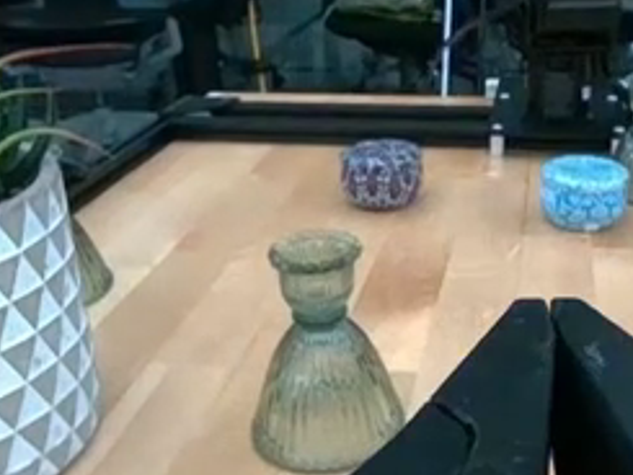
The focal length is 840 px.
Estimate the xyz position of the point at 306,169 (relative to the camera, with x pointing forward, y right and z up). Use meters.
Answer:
(0.743, -0.006, 0.060)

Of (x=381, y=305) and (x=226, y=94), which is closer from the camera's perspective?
(x=381, y=305)

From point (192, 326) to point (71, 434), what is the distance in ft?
0.406

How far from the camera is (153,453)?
400 mm

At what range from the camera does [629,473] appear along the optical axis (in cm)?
6.6

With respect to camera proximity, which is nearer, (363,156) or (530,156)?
(363,156)

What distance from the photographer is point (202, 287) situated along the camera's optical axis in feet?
1.795

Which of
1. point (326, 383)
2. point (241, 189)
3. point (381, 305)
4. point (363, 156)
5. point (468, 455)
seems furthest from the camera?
point (241, 189)

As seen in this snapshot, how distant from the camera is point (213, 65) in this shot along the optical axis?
248.8 centimetres

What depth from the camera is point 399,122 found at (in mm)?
811

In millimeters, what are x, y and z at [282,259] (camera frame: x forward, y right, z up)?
(359, -13, -9)

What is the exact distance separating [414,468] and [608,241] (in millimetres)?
532

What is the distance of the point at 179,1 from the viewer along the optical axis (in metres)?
2.274

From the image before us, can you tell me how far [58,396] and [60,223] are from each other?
0.073 meters

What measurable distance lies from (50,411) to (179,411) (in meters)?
0.069

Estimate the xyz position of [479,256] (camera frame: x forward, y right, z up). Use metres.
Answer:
(0.554, 0.110, -0.013)

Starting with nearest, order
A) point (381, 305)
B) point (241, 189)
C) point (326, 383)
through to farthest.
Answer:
1. point (326, 383)
2. point (381, 305)
3. point (241, 189)

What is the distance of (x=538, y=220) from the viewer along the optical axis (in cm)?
60.0

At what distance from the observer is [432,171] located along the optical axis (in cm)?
71.5

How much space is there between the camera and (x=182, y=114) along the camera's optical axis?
0.858m

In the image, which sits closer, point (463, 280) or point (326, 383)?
point (326, 383)

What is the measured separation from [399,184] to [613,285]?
7.44 inches

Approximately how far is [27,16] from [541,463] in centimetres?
237.6
